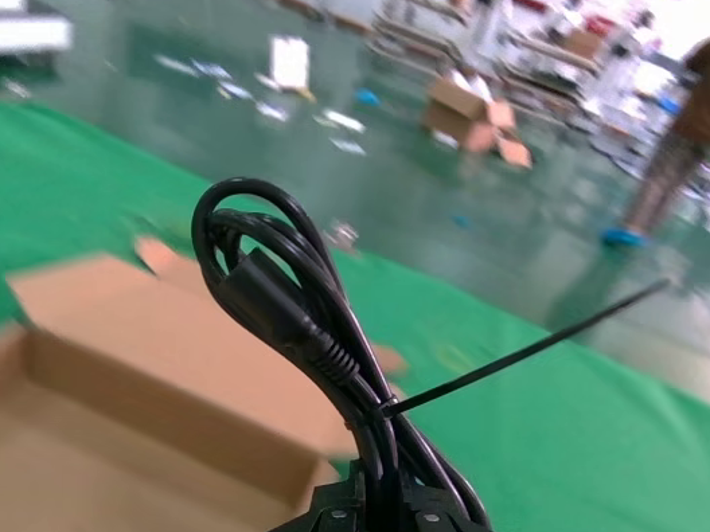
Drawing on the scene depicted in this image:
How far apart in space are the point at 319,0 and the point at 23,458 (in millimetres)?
6703

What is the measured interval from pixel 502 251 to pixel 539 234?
0.56 m

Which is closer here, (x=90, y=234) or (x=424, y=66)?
(x=90, y=234)

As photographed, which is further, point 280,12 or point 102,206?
point 280,12

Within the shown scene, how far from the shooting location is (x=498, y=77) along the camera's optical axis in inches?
239.87

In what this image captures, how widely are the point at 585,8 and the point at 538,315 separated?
15.530ft

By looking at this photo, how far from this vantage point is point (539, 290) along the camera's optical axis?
2.72 metres

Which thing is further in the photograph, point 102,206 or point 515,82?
point 515,82

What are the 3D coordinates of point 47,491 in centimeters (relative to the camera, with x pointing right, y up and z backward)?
(-19.5, -14.3, -32.4)

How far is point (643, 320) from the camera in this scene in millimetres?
2936

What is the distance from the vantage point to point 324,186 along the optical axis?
2859 mm

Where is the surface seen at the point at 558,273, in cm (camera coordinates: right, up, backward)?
(115.4, -4.3, -298.6)

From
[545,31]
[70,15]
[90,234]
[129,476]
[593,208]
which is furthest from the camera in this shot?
[545,31]

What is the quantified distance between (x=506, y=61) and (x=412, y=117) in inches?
85.27

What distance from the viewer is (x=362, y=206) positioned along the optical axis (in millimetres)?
2813

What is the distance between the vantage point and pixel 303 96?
4078 millimetres

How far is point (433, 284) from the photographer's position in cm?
71.6

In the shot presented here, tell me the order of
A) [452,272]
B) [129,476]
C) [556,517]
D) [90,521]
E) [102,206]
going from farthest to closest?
[452,272] > [102,206] > [556,517] > [129,476] > [90,521]

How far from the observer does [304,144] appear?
10.693 ft

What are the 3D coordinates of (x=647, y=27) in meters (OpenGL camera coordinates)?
(3.123, 2.549, -5.673)

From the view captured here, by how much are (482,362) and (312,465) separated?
0.30m

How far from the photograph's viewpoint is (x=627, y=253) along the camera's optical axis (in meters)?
3.70

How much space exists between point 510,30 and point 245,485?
6.48m
